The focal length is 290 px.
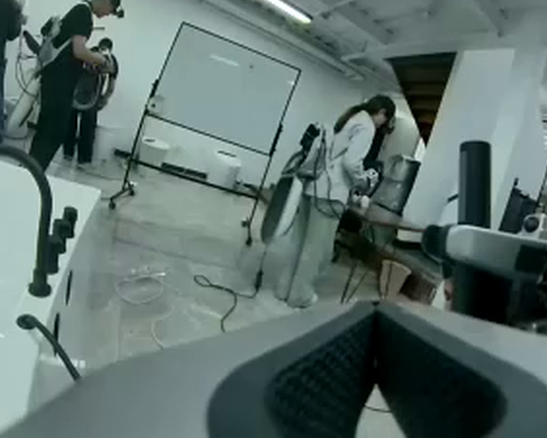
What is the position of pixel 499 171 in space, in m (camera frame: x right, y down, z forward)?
(1.699, -0.311, 1.766)

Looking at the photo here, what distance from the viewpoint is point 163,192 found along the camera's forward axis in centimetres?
325.9

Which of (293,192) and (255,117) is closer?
(293,192)

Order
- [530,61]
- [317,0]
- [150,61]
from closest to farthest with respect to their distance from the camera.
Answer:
[530,61], [317,0], [150,61]

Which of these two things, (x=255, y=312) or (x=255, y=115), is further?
(x=255, y=115)

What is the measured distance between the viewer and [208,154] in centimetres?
420.9

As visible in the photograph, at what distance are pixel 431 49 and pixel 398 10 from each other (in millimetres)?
603

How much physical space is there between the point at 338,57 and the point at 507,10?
285.1cm

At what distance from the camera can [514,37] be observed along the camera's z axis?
156.8 centimetres

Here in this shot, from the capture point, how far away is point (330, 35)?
3781mm

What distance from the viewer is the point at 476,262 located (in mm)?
166

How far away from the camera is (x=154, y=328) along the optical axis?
142.5 cm

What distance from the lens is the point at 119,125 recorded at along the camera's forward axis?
376.3cm

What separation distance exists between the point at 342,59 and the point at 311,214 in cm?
336.5

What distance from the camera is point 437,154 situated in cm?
259.8

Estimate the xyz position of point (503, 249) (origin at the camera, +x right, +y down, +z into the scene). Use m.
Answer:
(0.147, 0.027, 0.155)

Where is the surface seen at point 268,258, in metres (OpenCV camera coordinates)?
(-0.044, 0.329, 2.529)

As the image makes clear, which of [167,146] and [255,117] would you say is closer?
[255,117]

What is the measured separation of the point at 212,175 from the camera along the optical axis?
428.4 cm

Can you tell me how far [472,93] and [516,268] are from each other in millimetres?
2955

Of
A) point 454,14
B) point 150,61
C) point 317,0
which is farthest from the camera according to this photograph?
point 150,61

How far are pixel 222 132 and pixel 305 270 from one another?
1.442 meters

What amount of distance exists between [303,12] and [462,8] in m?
1.808
